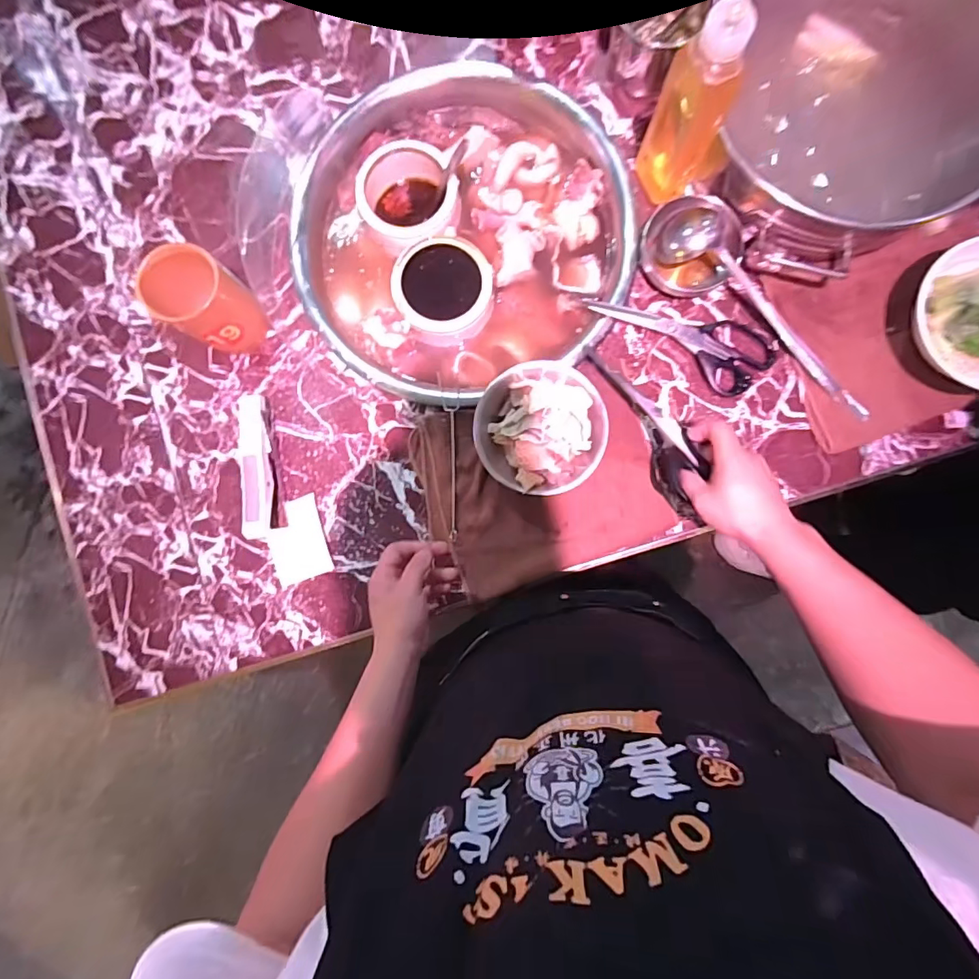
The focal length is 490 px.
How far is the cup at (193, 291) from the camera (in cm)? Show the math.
Opposite edges: (139, 265), (269, 329)
Actual size ≈ 16.6 cm
Apparent size = √((269 − 139)² + (329 − 265)²) = 145 px
Distance = focal length × actual size / apparent size = 490 × 16.6 / 145 = 56.1 cm
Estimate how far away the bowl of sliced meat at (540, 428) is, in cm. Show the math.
Opposite edges: (473, 428), (608, 428)
Actual size ≈ 16.1 cm
Apparent size = 608 − 473 = 135 px
Distance = focal length × actual size / apparent size = 490 × 16.1 / 135 = 58.4 cm
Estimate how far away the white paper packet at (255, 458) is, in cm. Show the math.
Opposite edges: (250, 395), (260, 539)
Actual size ≈ 17.5 cm
Apparent size = √((260 − 250)² + (539 − 395)²) = 144 px
Distance = focal length × actual size / apparent size = 490 × 17.5 / 144 = 59.5 cm
